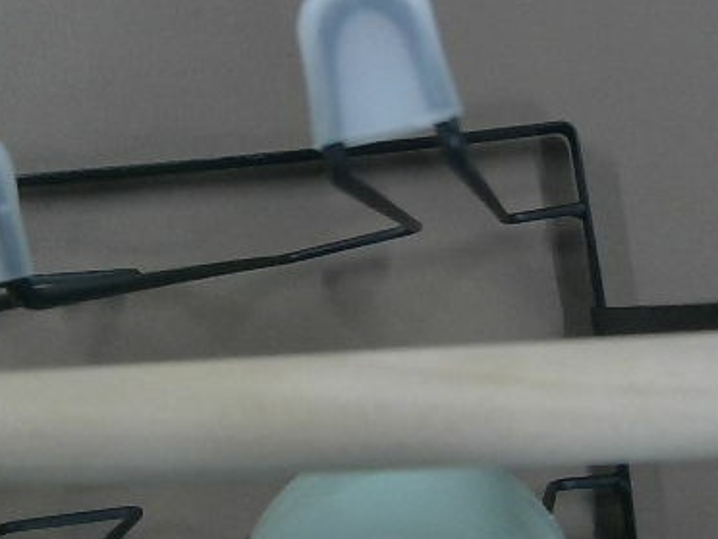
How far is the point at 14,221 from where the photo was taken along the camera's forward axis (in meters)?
0.128

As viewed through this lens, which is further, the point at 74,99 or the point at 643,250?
the point at 74,99

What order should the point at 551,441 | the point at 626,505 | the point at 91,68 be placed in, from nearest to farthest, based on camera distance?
1. the point at 551,441
2. the point at 626,505
3. the point at 91,68

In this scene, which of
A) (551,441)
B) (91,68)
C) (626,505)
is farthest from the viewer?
(91,68)

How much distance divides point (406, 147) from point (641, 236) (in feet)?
0.255

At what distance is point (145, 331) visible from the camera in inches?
11.43

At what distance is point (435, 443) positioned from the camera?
9.7 cm

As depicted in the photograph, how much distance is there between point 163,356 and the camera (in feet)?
0.949

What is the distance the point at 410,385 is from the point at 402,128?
0.127 ft

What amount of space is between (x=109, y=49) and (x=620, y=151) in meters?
0.170

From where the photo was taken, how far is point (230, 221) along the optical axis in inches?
11.40

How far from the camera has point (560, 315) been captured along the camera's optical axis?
0.275m

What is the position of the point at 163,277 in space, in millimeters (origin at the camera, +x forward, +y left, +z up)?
(290, 63, -2)

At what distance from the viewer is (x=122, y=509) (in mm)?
287

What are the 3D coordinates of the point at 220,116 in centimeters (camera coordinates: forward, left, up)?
(29.2, 4.5, 5.0)

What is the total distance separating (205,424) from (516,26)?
21.6 cm

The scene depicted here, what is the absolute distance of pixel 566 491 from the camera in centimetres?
27.1

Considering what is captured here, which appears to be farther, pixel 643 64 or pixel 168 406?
pixel 643 64

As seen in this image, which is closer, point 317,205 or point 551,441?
point 551,441

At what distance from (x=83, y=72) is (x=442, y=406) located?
0.239m

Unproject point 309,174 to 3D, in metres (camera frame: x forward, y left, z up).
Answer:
(0.288, 0.016, 0.031)

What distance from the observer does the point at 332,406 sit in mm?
98

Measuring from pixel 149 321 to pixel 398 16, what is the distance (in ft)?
0.627
